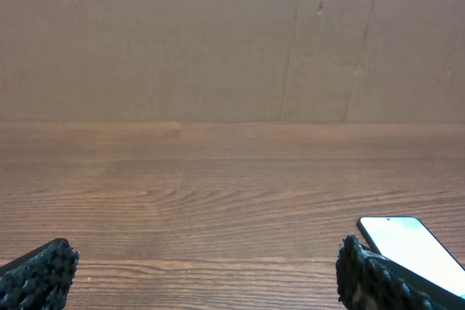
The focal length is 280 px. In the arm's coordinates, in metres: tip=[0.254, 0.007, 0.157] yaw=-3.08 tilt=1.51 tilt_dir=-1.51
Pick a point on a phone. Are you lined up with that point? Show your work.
Phone: at (416, 250)
Spot straight below the gripper: below the image
Error right in the image ~ 0.233 m
Error up in the image ~ 0.148 m
Image right, in the arm's axes = (cos(yaw), sin(yaw)) = (cos(-3.08), sin(-3.08)) = (-0.998, -0.062)
Image up, in the arm's axes = (-sin(yaw), cos(yaw)) = (0.062, -0.998)
Move = error right * image right + error up * image up = 0.233 * (-0.998, -0.062) + 0.148 * (0.062, -0.998) = (-0.223, -0.162) m
New position = tip + move = (0.254, 0.007) + (-0.223, -0.162) = (0.031, -0.155) m
Length of the move = sqrt((-0.223)**2 + (-0.162)**2) = 0.276 m
Lined up (within 0.02 m)? 0.276 >= 0.02, so no
